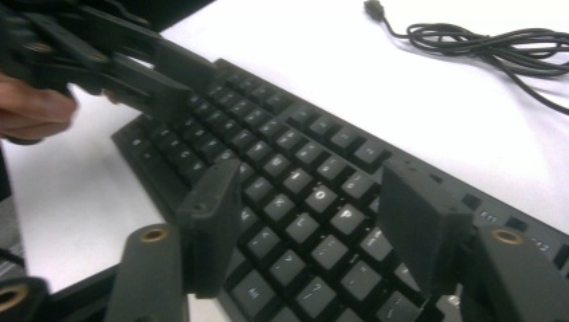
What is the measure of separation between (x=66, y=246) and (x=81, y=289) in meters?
0.190

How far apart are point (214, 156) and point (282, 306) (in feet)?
0.361

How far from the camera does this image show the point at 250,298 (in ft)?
0.448

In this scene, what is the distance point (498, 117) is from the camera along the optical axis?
0.629 ft

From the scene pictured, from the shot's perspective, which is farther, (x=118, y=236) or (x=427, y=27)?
(x=427, y=27)

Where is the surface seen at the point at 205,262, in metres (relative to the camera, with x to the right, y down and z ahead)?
(-0.019, 0.025, 0.072)

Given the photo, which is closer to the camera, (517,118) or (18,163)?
(517,118)

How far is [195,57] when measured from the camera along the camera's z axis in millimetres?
202

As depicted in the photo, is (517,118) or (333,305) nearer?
(333,305)

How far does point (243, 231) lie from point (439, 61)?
0.692 ft

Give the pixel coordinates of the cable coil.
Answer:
(497,40)

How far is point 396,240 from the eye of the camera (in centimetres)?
8.9

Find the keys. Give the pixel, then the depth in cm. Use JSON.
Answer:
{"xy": [306, 152], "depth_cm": 18.2}

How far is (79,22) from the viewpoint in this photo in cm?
18.3

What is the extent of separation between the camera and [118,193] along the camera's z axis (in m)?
0.230

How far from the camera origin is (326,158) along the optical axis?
0.179 meters

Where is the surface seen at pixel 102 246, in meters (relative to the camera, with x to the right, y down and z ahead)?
(-0.126, 0.059, 0.201)

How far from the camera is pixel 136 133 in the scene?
24.4 cm

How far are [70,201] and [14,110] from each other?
0.086 metres
